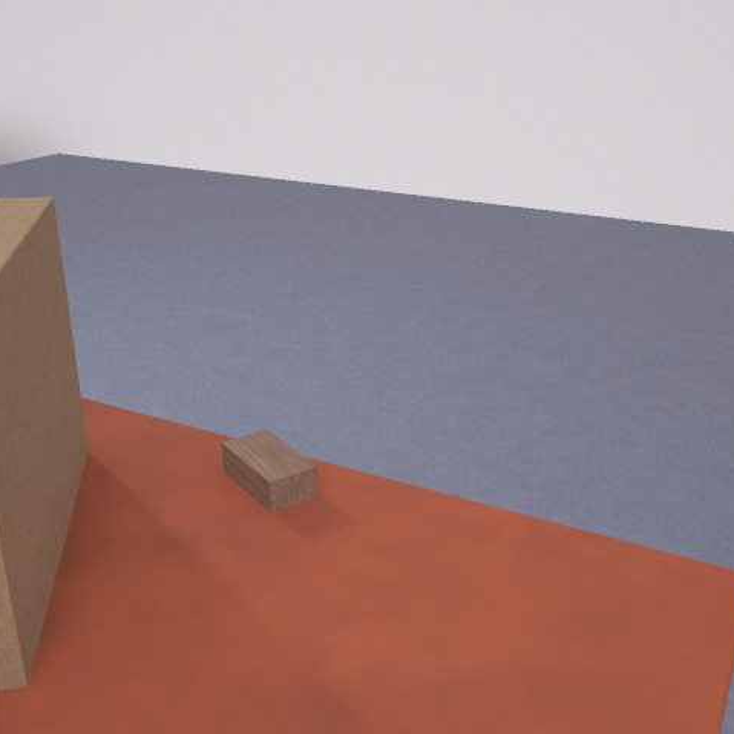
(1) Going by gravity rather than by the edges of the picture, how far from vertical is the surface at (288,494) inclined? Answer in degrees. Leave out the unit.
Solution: 0
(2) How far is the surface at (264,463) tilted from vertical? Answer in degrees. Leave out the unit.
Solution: 90
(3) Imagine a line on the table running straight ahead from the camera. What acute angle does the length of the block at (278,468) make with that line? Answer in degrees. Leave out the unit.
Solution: 35
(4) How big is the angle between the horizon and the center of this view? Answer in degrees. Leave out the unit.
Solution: 23
